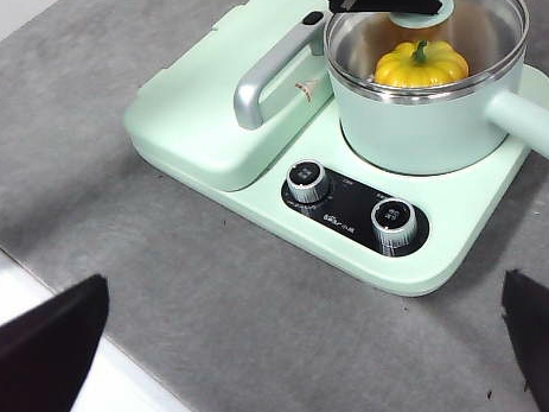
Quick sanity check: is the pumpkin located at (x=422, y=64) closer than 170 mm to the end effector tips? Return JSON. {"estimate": false}
